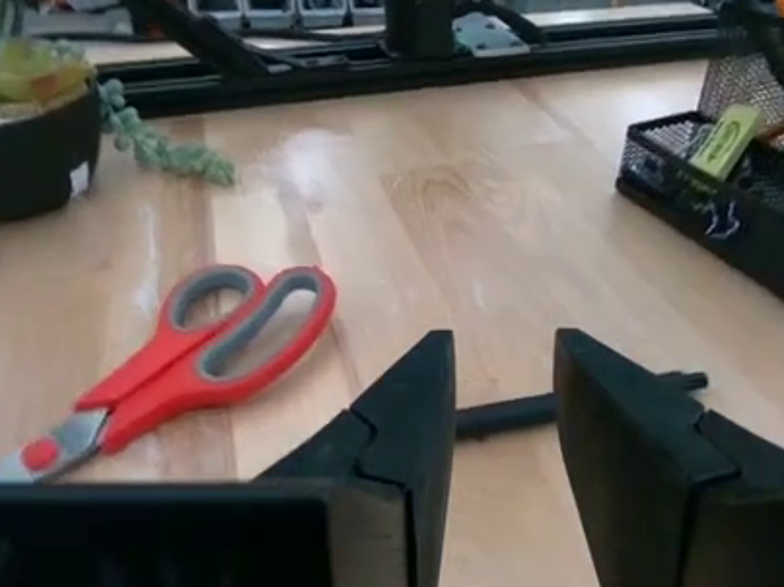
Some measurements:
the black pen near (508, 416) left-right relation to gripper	right
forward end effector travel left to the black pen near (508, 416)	8.4 cm
